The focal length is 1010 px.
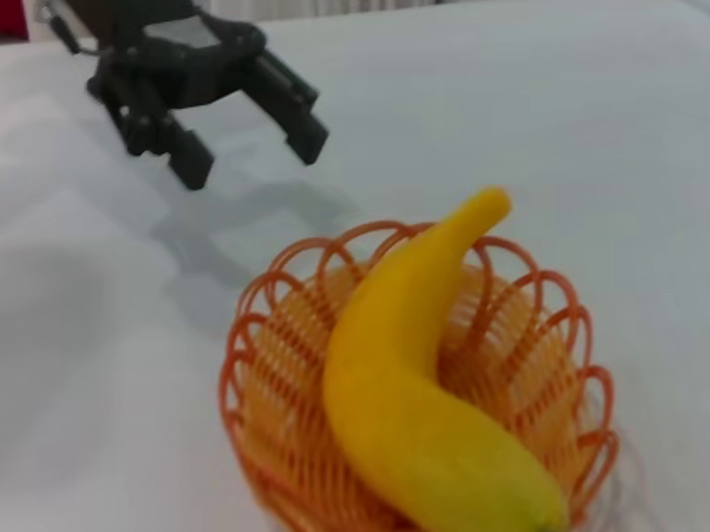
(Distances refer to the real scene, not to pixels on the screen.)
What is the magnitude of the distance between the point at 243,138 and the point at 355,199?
0.11m

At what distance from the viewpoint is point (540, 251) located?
0.49m

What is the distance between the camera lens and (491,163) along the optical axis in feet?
1.93

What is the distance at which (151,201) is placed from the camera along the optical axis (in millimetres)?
551

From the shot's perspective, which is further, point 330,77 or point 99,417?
point 330,77

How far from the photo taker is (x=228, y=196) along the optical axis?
55.5 centimetres

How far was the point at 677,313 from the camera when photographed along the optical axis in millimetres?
444

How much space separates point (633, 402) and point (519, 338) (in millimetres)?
48

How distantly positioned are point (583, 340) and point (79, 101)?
0.41 metres

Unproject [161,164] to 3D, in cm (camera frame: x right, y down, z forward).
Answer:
(-11.4, -6.0, 59.4)

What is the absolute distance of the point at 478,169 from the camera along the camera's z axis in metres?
0.58

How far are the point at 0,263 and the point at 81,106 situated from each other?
0.22 metres

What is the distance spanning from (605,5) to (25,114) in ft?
1.59

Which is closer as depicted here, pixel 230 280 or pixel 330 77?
pixel 230 280

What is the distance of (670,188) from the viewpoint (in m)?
0.55

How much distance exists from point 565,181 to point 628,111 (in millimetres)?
118

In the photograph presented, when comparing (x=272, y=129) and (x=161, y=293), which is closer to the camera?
(x=161, y=293)

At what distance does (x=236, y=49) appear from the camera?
47.7 cm

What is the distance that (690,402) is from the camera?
389 millimetres

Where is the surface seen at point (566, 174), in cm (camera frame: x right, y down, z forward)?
(11.8, -5.1, 57.1)

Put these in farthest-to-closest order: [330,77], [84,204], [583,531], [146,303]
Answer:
[330,77] > [84,204] > [146,303] > [583,531]

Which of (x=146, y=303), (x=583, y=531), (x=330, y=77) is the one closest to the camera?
(x=583, y=531)

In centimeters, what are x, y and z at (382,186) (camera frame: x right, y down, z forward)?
(1.5, -4.4, 56.2)
